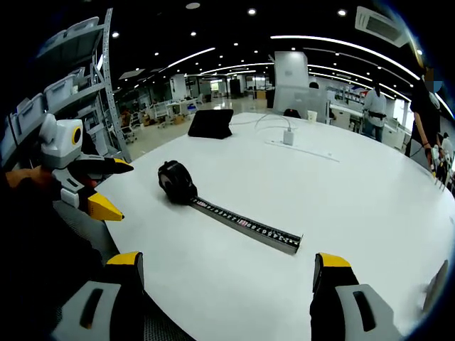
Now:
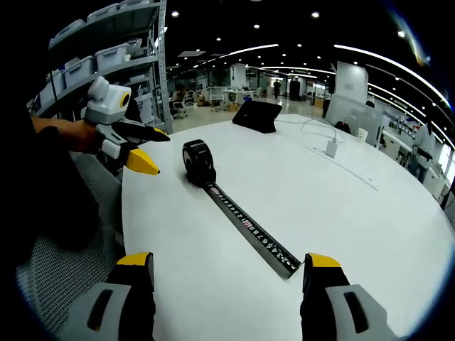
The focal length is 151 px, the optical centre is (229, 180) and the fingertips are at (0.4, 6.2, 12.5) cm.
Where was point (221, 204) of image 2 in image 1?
[212, 214]
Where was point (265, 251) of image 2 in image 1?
[268, 239]
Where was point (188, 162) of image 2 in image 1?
[168, 184]
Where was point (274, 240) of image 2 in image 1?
[271, 228]
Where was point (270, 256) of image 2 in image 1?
[272, 241]
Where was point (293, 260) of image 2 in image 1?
[293, 237]
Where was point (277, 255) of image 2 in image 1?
[279, 238]
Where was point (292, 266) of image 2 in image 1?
[295, 242]
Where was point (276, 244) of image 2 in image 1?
[274, 231]
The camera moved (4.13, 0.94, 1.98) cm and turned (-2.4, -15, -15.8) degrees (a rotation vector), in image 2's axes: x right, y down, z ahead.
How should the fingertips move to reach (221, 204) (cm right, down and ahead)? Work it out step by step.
Match in image 1: (212, 214)
Lens distortion: small
With the camera's turn undone = (212, 214) rotated by (2.4, 15, 15.8) degrees = (244, 207)
Disparity in x = 244 - 221 = 23 px
Pixels from centre = 244 - 229 = 15 px
Depth = (focal length * move right - pixels from centre * move ahead) / disparity = (151 * 4.13 - 15 * 1.98) / 23 = (623.63 - 29.7) / 23 = 593.93 / 23 = 25.8 cm
Right of the camera = (x - centre x) * depth / focal length = (221 - 229) * 25.8 / 151 = -1.4 cm
Down from the camera = (y - centre y) * depth / focal length = (204 - 180) * 25.8 / 151 = 4.1 cm
Offset = (right, down, depth) - fingertips = (-1.4, 4.1, 25.8) - (0.4, 6.2, 12.5) = (-1.8, -2.1, 13.3) cm
Would the fingertips close on that exact spot? no
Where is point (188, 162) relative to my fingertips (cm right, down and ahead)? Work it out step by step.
Match in image 1: (168, 184)
Lens distortion: too large to triangulate
Depth ~ 31.1 cm
Right of the camera ~ -8.7 cm
Down from the camera ~ -4.0 cm
Offset = (right, down, depth) - fingertips = (-8.7, -4.0, 31.1) - (0.4, 6.2, 12.5) = (-9.1, -10.2, 18.6) cm
Would the fingertips close on that exact spot? no
